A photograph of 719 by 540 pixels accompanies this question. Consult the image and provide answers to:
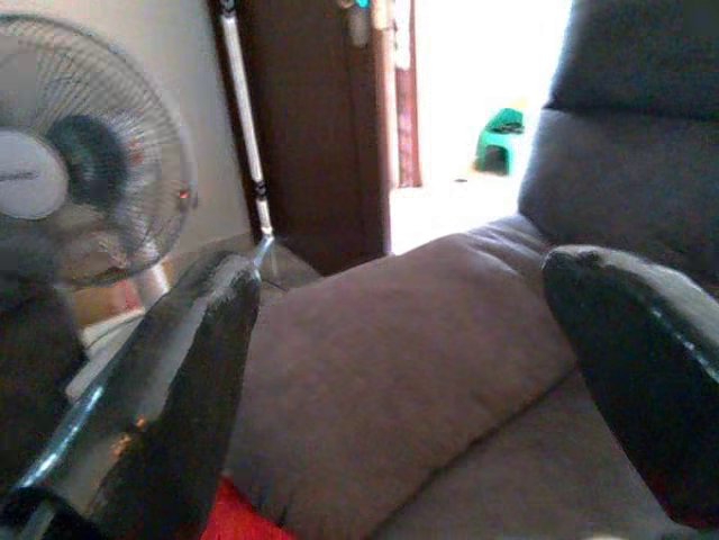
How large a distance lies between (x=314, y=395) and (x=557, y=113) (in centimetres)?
60.0

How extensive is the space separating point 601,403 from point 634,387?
0.040ft

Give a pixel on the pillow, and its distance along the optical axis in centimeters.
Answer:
(242, 521), 40.7 centimeters

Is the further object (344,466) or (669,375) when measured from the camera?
(344,466)

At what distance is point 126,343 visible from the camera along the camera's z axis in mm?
66

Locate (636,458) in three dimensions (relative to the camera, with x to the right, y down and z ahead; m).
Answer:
(0.047, 0.033, 0.077)

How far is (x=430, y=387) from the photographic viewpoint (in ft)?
1.562

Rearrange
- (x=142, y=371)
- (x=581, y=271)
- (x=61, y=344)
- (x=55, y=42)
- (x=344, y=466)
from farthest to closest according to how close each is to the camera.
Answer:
(x=61, y=344), (x=55, y=42), (x=344, y=466), (x=581, y=271), (x=142, y=371)

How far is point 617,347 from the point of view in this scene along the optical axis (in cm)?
7.8

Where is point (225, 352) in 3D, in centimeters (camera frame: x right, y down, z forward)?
(-2.3, 1.5, 7.6)

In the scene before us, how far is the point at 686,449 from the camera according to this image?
0.214ft

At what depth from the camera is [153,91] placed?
0.574m

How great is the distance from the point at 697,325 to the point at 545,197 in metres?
0.714

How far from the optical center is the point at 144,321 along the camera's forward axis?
0.070 meters

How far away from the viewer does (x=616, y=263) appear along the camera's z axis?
0.268ft

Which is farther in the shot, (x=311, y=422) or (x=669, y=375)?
(x=311, y=422)

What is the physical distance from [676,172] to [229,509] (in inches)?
25.62

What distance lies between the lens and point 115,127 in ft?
2.002
